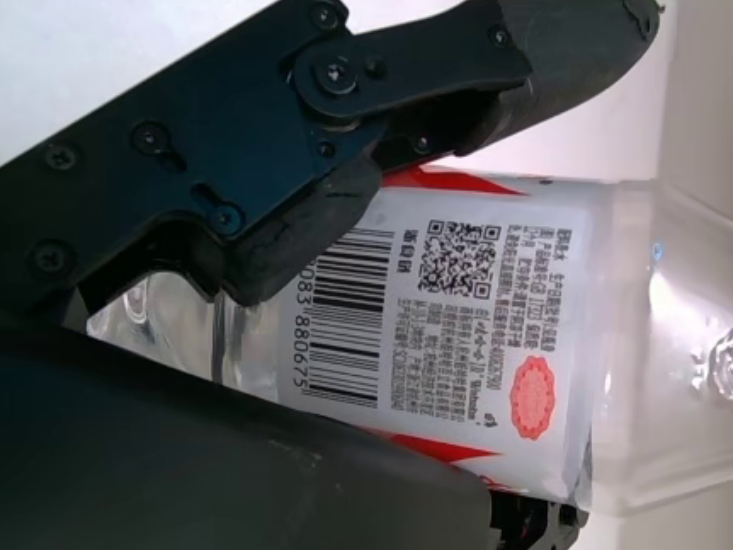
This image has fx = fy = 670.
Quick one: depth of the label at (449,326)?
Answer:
93 millimeters or so.
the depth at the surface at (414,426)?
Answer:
96 millimeters.
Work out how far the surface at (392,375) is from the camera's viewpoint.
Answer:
Around 96 millimeters.
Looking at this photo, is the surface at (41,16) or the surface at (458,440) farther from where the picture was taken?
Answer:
The farther one is the surface at (41,16).
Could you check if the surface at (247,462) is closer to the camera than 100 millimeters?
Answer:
yes
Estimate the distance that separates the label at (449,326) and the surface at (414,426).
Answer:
That's roughly 16 millimeters.
